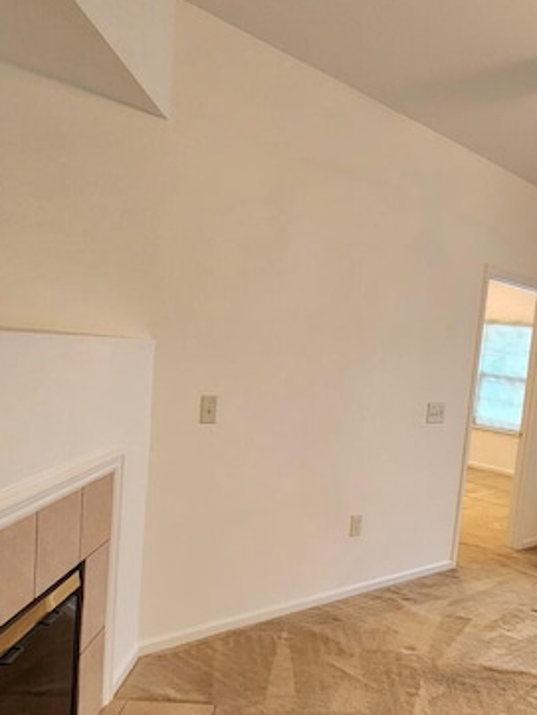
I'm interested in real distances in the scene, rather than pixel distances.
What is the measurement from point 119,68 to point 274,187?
96 centimetres

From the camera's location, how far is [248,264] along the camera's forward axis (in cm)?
312

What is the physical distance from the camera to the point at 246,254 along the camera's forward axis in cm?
311

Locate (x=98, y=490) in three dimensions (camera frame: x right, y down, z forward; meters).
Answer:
(-0.56, 0.48, 2.39)

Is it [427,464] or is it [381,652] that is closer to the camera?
[381,652]

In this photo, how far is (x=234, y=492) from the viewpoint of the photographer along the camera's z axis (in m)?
3.16

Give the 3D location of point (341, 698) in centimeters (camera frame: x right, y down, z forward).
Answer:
(31, 144, 258)

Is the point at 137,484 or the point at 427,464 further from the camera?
the point at 427,464

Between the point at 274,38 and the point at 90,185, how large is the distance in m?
1.06

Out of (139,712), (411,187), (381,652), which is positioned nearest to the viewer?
(139,712)

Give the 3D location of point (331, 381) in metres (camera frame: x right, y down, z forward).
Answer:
(0.36, 0.15, 3.46)

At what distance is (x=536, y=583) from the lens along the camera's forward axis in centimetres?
405

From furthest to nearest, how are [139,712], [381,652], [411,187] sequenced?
[411,187]
[381,652]
[139,712]

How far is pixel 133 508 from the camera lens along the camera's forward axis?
277 cm

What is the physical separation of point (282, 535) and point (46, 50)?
2.24 metres

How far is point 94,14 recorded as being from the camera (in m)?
2.04

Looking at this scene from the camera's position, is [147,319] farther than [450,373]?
No

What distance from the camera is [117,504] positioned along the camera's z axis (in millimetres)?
2587

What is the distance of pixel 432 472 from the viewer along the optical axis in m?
4.03

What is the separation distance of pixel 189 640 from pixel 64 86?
2323 mm

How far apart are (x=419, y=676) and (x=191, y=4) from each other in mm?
2972

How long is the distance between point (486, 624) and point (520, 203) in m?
2.79

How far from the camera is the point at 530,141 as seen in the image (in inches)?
143
